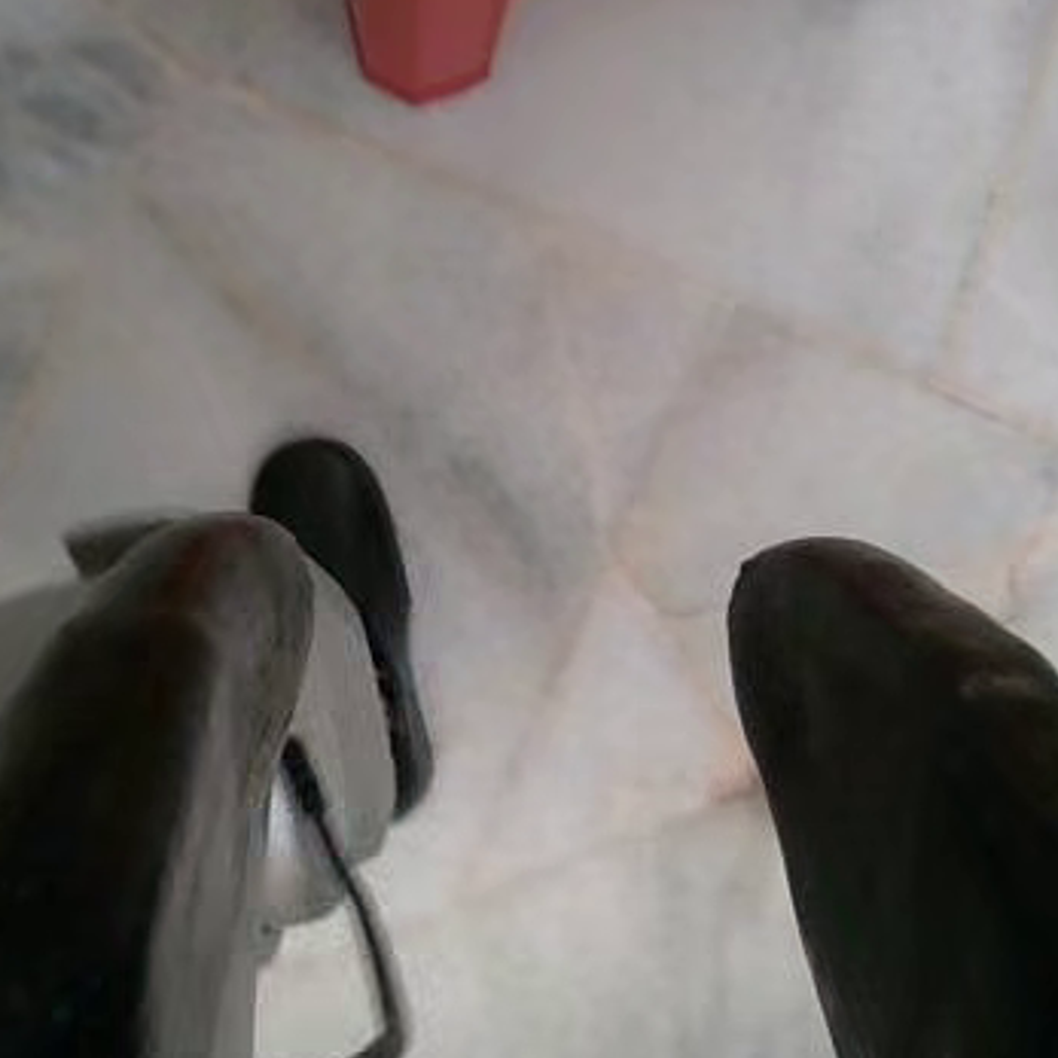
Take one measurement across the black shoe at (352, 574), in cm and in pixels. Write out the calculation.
Actual span ≈ 16.6 cm
Endpoints: (289, 442), (428, 734)
Span in the image = √((428 - 289)² + (734 - 442)²) = 323 px
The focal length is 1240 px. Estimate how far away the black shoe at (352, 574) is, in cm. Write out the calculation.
Distance = focal length · actual span / span in the image = 1240 · 16.6 / 323 = 63.7 cm
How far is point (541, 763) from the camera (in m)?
0.640
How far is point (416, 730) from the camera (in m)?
0.634
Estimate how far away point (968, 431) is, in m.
0.619
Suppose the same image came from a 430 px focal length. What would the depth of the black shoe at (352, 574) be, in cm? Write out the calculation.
Distance = focal length · actual span / span in the image = 430 · 16.6 / 323 = 22.1 cm
